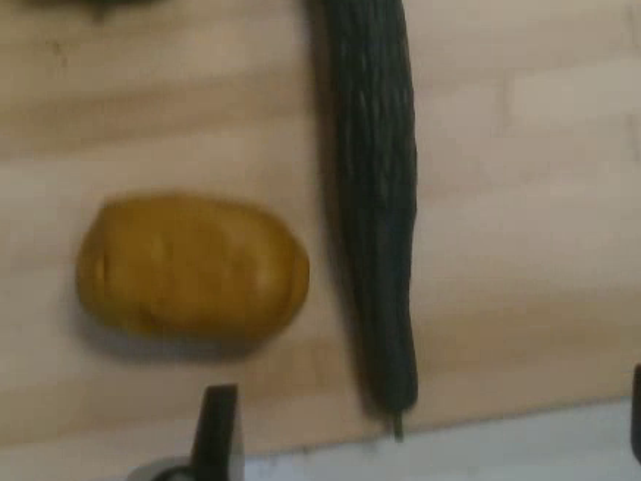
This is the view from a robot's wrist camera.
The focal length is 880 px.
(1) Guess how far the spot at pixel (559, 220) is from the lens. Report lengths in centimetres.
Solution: 39.1cm
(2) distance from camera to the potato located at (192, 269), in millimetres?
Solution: 339mm
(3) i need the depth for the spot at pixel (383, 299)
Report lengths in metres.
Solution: 0.362m
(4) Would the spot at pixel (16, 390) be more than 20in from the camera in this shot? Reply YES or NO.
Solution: NO
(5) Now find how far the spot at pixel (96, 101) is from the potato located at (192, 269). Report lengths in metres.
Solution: 0.101m
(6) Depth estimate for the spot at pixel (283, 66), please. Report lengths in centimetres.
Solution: 39.6cm
